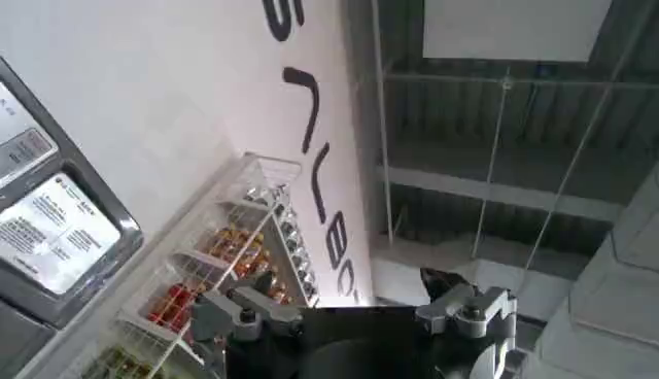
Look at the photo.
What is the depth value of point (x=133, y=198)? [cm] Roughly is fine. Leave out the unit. 34
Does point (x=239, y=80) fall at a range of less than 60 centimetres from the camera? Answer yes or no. Yes
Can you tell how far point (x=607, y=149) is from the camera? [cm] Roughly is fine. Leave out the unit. 82
